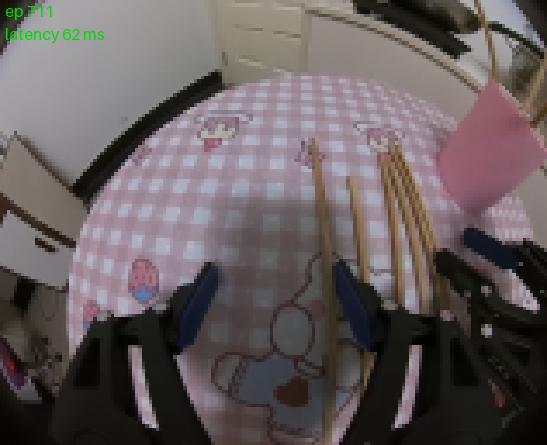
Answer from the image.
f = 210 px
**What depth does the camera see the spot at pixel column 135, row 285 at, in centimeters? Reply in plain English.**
From the viewpoint of this photo, the spot at pixel column 135, row 285 is 11.5cm away.

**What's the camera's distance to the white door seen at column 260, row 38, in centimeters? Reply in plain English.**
The camera depth at the white door seen at column 260, row 38 is 90.6cm.

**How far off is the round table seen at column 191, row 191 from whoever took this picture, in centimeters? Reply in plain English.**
The range from the camera to the round table seen at column 191, row 191 is 14.7cm.

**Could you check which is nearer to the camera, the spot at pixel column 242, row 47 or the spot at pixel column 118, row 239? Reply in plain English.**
Comparing how far the spot at pixel column 242, row 47 and the spot at pixel column 118, row 239 are from the camera, the nearer is the spot at pixel column 118, row 239.

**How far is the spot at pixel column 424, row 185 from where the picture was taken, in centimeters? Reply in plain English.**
The spot at pixel column 424, row 185 lies at roughly 15.0cm from the camera.

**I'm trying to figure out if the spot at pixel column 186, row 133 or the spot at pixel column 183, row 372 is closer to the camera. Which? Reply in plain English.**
Checking the spot at pixel column 186, row 133 against the spot at pixel column 183, row 372, the one with less depth is the spot at pixel column 183, row 372.

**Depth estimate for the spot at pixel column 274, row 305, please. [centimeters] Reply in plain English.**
The distance between the lens and the spot at pixel column 274, row 305 is 11.3cm.

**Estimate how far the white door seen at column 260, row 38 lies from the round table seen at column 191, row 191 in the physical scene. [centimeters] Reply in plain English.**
The Euclidean distance from the round table seen at column 191, row 191 to the white door seen at column 260, row 38 measures 123.1cm.

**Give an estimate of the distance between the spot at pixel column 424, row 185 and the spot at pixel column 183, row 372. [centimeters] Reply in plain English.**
The distance of the spot at pixel column 424, row 185 from the spot at pixel column 183, row 372 is about 22.7cm.

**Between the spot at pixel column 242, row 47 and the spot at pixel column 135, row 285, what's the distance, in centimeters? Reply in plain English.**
The spot at pixel column 135, row 285 lies at a distance from the spot at pixel column 242, row 47 of about 142.4cm.

